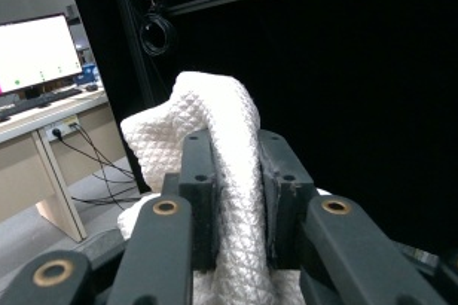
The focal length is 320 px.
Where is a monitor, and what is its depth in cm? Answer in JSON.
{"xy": [11, 55], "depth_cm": 171.3}
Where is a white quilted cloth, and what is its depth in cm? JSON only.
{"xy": [253, 289], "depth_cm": 7.9}
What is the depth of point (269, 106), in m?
1.201
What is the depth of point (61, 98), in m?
1.748
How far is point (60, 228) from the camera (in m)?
1.907
